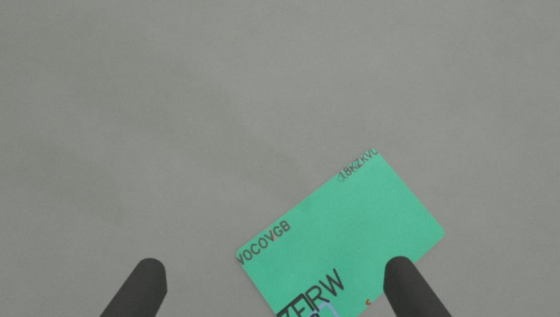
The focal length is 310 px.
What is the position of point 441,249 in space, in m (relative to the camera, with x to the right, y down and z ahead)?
(0.077, 0.043, 0.148)

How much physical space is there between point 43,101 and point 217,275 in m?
0.119

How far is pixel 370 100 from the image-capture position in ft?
0.549

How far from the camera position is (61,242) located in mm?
135

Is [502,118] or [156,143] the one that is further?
[502,118]

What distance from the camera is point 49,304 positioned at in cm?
12.9

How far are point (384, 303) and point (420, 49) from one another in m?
0.137

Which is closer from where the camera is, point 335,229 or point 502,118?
point 335,229

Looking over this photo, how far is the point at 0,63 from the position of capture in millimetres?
156

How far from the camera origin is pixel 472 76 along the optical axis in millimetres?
177

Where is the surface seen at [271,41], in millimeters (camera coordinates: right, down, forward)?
(-5, -65, 172)

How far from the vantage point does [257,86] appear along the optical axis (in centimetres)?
16.4

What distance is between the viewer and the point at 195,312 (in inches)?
5.21

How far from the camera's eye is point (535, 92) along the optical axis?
17.8 cm

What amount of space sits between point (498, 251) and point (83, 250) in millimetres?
191

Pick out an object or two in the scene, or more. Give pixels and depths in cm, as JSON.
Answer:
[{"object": "card", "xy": [339, 242], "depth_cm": 14.5}]

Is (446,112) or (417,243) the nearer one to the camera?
(417,243)

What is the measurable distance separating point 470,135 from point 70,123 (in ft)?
0.665
